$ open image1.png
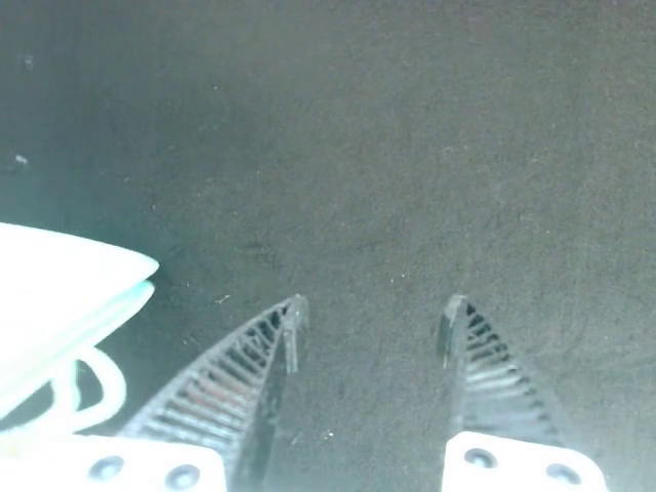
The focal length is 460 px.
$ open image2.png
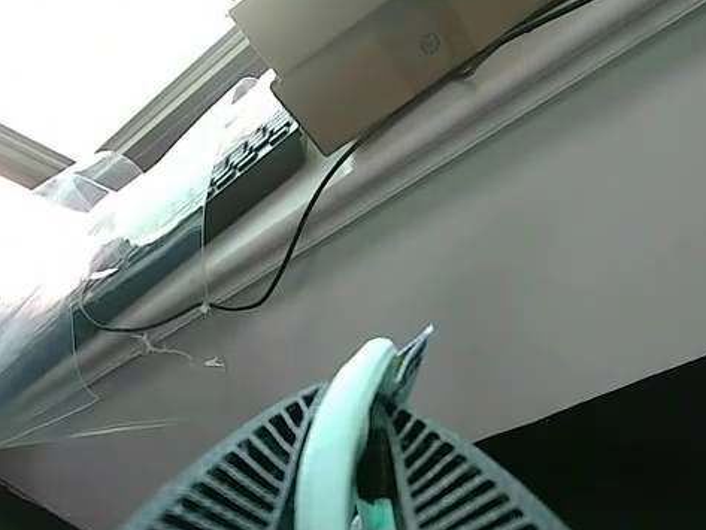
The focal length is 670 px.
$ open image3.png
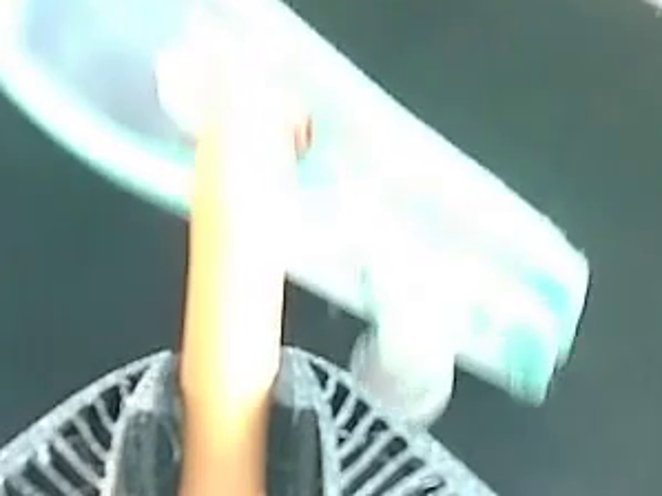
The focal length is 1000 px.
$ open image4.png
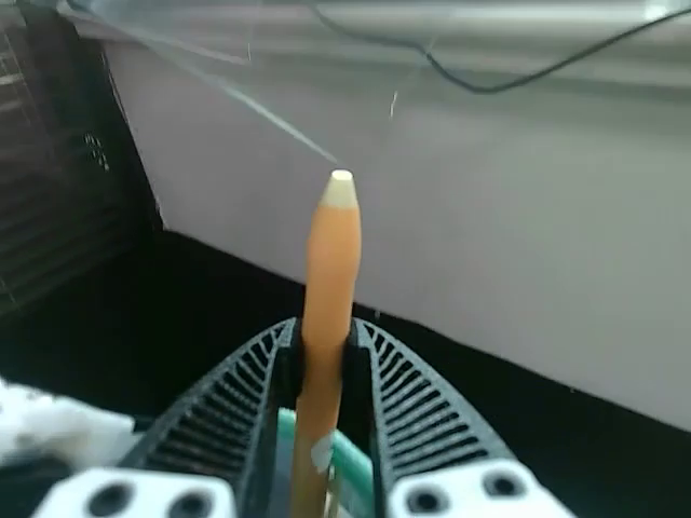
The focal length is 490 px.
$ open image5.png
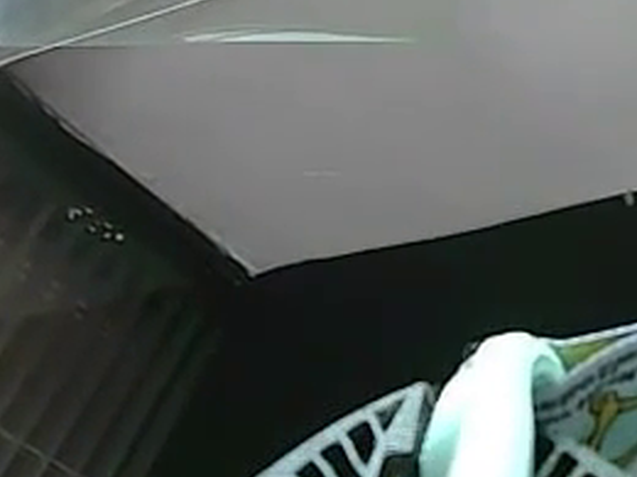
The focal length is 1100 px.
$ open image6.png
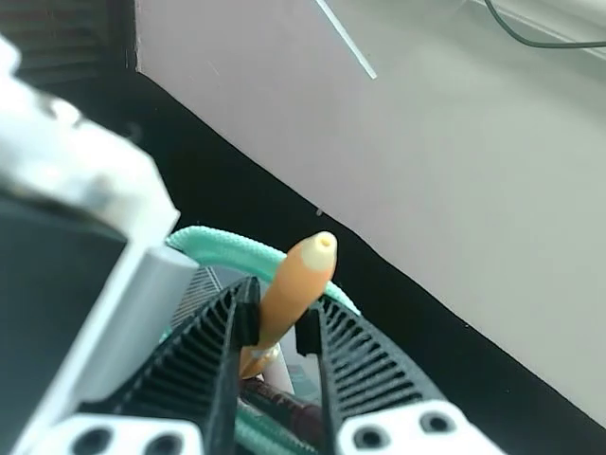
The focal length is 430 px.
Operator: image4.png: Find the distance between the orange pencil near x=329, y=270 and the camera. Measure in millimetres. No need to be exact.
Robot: 118 millimeters
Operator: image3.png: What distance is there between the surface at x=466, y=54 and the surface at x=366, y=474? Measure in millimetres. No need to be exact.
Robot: 338 millimeters
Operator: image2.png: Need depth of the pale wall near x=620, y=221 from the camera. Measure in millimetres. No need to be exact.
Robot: 403 millimeters
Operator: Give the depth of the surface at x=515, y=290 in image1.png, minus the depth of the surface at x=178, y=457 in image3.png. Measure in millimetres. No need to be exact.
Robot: 125 millimeters
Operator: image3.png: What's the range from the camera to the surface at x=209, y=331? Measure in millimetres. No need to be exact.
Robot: 137 millimeters
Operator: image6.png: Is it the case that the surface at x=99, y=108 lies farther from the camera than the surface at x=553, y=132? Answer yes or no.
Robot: yes
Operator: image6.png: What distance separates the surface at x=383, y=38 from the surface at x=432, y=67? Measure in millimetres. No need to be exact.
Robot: 42 millimeters
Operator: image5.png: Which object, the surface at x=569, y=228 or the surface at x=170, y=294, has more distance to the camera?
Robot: the surface at x=170, y=294
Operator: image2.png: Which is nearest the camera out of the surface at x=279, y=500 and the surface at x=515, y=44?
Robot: the surface at x=279, y=500
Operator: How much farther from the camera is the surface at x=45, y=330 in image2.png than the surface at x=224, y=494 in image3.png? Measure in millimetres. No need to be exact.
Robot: 361 millimeters
